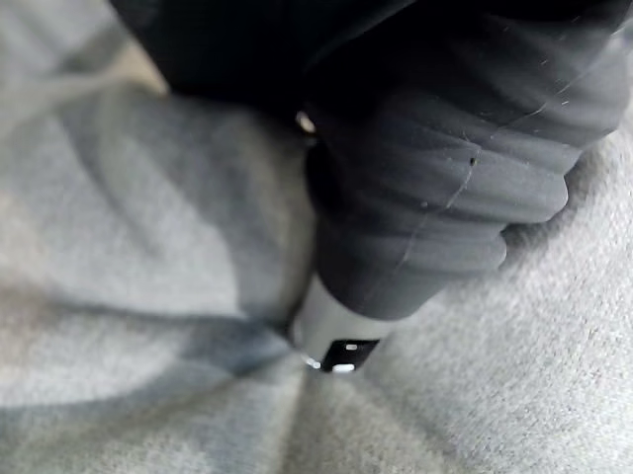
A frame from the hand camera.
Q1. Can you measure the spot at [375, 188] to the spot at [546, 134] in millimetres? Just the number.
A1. 38

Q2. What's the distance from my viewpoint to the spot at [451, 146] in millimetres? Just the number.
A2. 68

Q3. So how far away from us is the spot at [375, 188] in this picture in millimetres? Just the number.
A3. 76

